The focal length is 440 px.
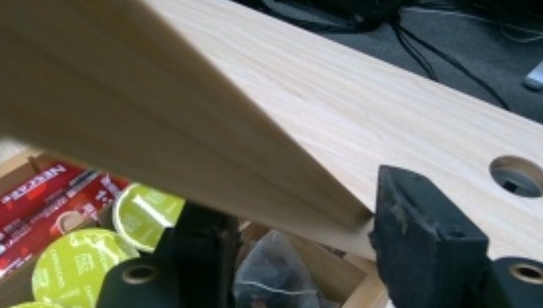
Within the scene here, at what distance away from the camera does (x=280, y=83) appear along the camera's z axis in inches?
18.39

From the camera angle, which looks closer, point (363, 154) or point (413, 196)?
point (413, 196)

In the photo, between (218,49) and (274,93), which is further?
(218,49)

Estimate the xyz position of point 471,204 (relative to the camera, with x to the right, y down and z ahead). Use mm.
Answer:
(161, 41, 350)

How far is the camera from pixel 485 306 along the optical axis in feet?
0.22

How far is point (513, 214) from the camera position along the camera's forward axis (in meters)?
0.34

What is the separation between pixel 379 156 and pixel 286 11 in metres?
1.57

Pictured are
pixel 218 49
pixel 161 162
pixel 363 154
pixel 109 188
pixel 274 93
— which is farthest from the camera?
pixel 218 49

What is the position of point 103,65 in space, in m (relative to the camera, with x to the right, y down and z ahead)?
(-0.017, -0.009, 0.045)

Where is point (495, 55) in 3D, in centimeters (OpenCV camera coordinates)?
(87.3, -38.2, 171.4)

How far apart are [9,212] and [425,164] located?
31.6cm

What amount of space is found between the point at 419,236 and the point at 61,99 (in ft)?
0.20

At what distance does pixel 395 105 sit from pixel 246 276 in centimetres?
28.5

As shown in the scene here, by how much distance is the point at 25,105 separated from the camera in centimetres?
4.1

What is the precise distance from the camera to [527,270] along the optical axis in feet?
0.22

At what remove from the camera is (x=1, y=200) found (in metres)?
0.24

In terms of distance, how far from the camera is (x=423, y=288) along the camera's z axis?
0.07 metres

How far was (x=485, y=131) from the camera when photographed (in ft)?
1.37

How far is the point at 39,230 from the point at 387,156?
0.28m

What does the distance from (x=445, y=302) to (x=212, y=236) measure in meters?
0.04

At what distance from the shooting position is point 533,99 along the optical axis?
1508 mm

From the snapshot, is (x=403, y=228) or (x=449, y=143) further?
(x=449, y=143)

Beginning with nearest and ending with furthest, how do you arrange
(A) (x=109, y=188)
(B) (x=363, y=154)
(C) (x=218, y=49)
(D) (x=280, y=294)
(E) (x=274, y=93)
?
(D) (x=280, y=294) < (A) (x=109, y=188) < (B) (x=363, y=154) < (E) (x=274, y=93) < (C) (x=218, y=49)
